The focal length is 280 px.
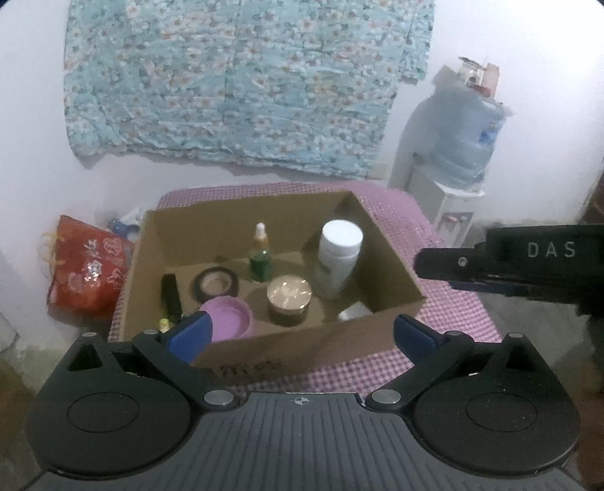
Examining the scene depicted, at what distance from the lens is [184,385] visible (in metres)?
0.063

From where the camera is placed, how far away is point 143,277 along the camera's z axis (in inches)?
11.79

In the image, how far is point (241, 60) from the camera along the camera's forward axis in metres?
0.769

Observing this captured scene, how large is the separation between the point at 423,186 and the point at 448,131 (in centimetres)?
27.1

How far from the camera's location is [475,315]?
394mm

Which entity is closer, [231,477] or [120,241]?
[231,477]

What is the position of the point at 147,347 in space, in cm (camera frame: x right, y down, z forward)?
(-5.2, 3.3, 8.0)

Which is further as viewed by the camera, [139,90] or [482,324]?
[139,90]

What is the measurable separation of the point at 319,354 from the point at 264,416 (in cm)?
24.9

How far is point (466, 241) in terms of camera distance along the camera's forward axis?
134.7 centimetres

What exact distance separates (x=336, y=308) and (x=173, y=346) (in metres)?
0.314

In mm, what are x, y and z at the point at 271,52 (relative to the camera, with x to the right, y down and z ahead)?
(-105, -649, 770)

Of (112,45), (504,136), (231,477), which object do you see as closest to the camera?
(231,477)

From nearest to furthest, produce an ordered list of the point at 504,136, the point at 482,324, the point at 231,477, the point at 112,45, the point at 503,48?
the point at 231,477 < the point at 482,324 < the point at 112,45 < the point at 503,48 < the point at 504,136

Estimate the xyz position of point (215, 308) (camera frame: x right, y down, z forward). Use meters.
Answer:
(-0.115, 0.077, 0.355)

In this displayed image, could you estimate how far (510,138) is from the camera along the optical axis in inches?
44.10

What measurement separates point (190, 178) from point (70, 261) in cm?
58.7

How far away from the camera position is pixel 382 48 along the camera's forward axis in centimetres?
80.4

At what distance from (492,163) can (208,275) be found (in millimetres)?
1488

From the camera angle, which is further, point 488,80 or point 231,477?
point 488,80

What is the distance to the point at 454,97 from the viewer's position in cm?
86.2

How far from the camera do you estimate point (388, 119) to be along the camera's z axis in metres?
1.021

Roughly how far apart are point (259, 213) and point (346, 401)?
36.4 cm
